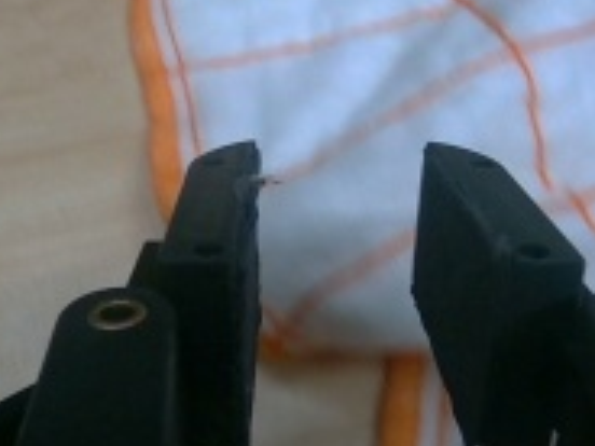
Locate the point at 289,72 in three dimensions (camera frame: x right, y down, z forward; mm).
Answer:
(-2, -42, 193)

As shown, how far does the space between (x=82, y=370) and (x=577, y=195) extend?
0.457 feet

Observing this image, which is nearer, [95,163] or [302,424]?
[302,424]

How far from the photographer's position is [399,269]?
0.154m

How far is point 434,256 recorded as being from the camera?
96mm

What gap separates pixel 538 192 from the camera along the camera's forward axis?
6.77 inches

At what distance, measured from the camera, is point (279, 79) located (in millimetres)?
192

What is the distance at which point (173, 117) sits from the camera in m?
0.187

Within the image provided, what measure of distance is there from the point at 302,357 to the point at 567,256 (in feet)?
0.291

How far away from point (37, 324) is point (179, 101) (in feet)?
0.227

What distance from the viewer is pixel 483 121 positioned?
18.3cm

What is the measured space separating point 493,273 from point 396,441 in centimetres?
8.0

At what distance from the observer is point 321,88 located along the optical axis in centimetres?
18.9

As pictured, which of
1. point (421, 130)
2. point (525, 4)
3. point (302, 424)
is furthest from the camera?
point (525, 4)

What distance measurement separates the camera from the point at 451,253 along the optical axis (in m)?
0.090

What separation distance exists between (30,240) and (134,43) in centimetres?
6.6

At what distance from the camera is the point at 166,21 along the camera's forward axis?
20.4 centimetres

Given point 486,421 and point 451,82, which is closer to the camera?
point 486,421

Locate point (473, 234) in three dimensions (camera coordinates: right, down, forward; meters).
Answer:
(0.021, 0.001, 0.083)

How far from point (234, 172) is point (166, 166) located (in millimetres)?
85

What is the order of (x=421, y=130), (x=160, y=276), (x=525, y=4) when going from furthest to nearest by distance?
(x=525, y=4), (x=421, y=130), (x=160, y=276)

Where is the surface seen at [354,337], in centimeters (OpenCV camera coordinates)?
(1.2, 2.5, 15.4)

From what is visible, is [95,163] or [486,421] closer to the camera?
[486,421]
